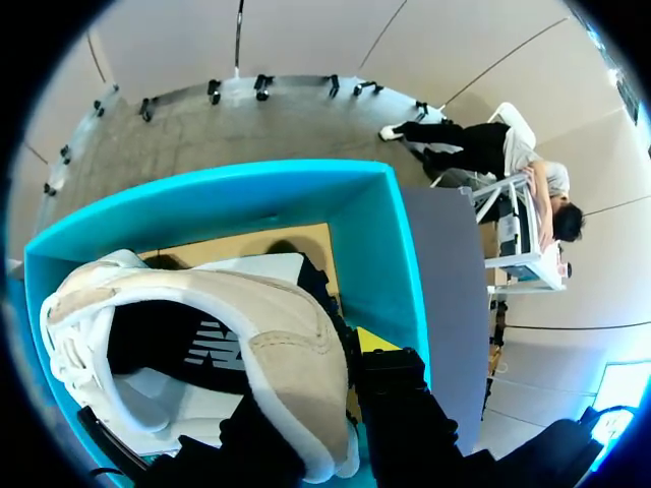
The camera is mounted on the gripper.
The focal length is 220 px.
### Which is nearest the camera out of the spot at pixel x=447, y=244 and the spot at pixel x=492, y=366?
The spot at pixel x=447, y=244.

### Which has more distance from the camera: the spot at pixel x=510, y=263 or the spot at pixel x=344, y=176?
The spot at pixel x=510, y=263.

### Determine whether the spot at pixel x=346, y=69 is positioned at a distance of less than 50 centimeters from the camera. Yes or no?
No.

